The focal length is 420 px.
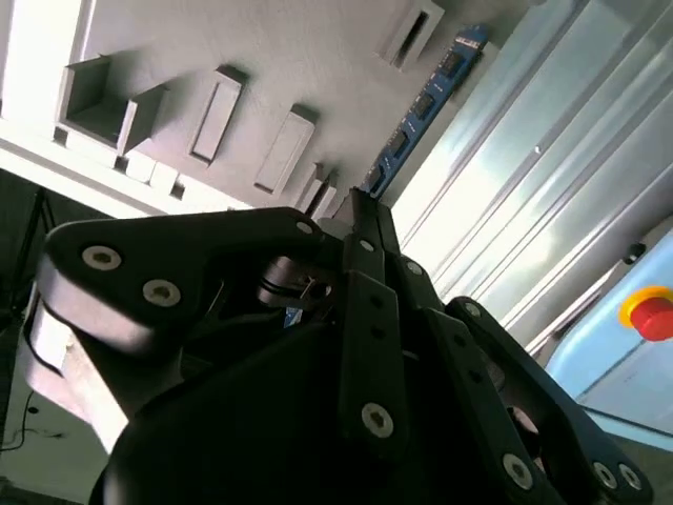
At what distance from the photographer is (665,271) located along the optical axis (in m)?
0.269

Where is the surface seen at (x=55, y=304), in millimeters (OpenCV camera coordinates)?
(-49, 10, 72)

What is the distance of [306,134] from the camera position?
0.250m

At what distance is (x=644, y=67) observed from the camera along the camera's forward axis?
0.800ft

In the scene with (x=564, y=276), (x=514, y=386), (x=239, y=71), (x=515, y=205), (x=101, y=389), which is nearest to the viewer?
(x=101, y=389)

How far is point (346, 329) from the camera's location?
0.274 feet

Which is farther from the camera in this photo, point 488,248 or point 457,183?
point 488,248

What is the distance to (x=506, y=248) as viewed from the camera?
12.21 inches

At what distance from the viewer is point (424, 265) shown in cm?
31.8

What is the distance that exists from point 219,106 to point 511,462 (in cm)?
23.2

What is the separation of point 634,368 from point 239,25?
1.231ft

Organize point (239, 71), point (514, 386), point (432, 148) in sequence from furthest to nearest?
point (432, 148), point (239, 71), point (514, 386)

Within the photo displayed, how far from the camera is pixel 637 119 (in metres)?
0.260

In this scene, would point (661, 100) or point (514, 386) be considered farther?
point (661, 100)

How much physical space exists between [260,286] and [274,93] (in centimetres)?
17.2

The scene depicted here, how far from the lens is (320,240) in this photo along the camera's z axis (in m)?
0.115

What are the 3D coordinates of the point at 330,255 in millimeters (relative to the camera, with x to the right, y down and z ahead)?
(-1, 2, 118)

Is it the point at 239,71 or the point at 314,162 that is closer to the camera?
the point at 239,71

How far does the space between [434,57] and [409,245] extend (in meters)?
0.130

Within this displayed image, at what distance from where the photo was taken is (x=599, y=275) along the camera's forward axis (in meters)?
0.321

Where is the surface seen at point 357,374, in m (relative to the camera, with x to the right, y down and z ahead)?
(0.004, 0.022, 0.074)

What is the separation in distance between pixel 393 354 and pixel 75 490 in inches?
89.33

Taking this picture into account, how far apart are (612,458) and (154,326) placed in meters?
0.099
